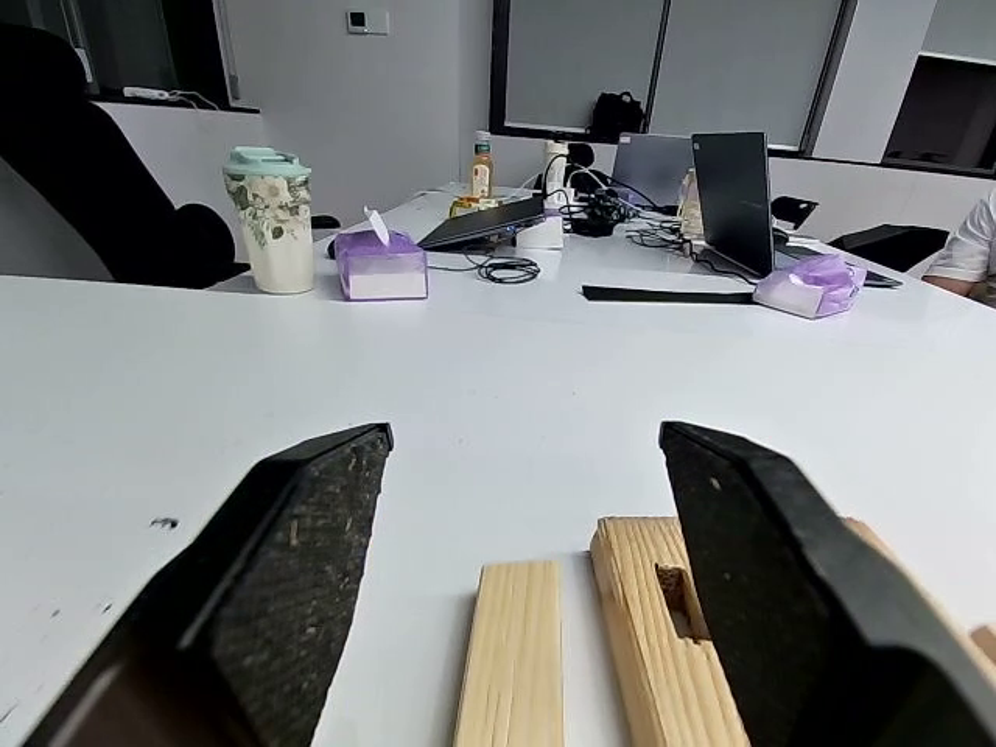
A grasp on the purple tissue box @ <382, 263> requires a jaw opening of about 72 millimeters.
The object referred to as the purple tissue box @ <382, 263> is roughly 103 millimeters long.
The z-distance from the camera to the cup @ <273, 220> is 525 millimeters.
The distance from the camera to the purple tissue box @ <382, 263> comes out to 563 millimeters.
